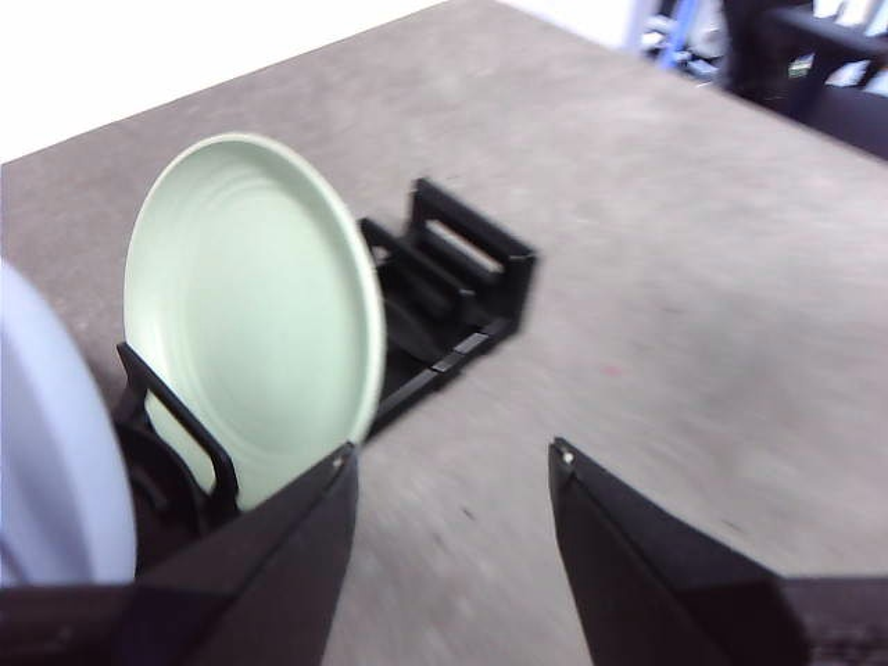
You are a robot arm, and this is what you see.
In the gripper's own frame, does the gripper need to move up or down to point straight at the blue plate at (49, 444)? Down
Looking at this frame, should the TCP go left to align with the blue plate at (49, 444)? Yes
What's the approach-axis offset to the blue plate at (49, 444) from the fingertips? 6.8cm
